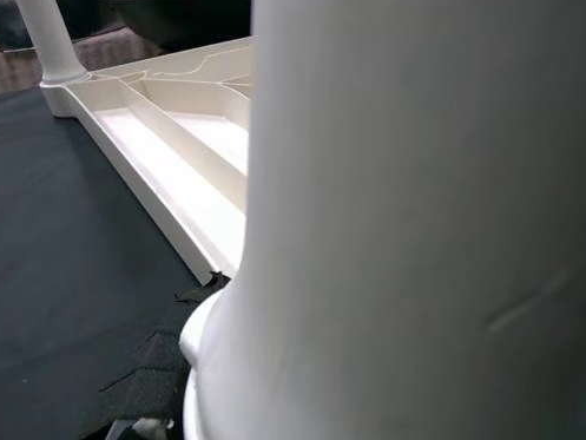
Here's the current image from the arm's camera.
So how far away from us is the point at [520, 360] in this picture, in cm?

6.0 cm

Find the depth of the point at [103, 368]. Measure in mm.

220 mm

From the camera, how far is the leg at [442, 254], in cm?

6.3 cm

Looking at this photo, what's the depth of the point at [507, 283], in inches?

2.4 in

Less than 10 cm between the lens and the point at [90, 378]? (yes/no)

No

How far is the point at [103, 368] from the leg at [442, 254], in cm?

19.9 cm

